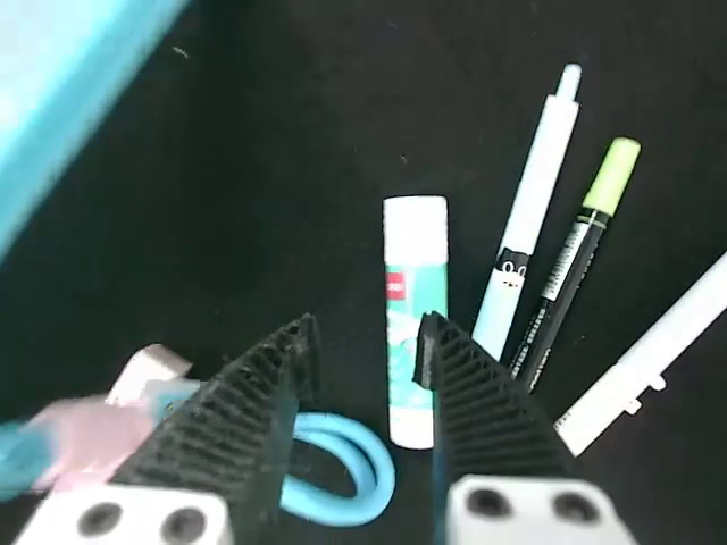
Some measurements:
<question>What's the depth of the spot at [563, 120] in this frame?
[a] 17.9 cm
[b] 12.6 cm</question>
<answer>[a]</answer>
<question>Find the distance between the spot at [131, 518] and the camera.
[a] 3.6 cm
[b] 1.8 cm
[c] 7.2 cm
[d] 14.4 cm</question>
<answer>[c]</answer>
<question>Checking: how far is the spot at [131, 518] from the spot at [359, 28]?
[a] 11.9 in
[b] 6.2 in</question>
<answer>[b]</answer>
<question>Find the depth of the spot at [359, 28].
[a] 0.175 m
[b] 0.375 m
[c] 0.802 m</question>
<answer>[a]</answer>
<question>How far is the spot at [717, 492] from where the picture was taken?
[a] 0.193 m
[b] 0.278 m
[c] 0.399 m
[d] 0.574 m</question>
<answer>[a]</answer>
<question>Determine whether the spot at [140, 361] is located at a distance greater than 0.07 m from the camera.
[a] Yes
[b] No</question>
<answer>[a]</answer>
